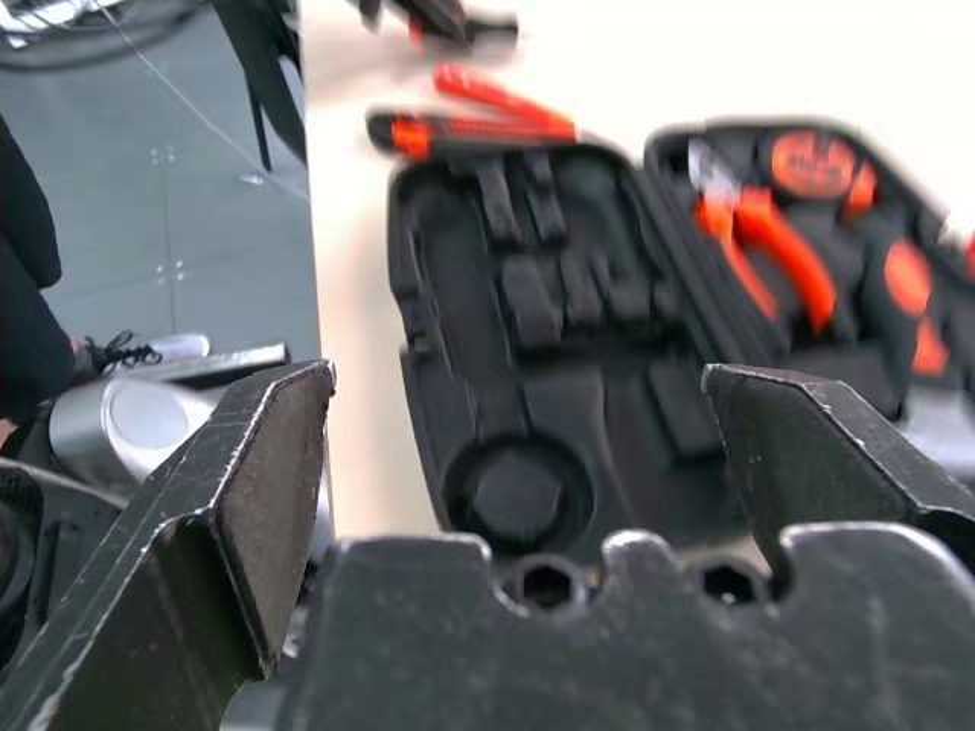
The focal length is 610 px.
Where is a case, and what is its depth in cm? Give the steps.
Position in the image: (567, 297)
Edge pixels: (405, 371), (800, 320)
Size in the image = sqrt((800 - 405)^2 + (371 - 320)^2) = 398 px
True size: about 19.3 cm
Distance = focal length * true size / size in the image = 610 * 19.3 / 398 = 29.6 cm
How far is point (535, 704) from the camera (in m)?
0.039
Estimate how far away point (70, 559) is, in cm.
34.1
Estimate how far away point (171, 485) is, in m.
0.060
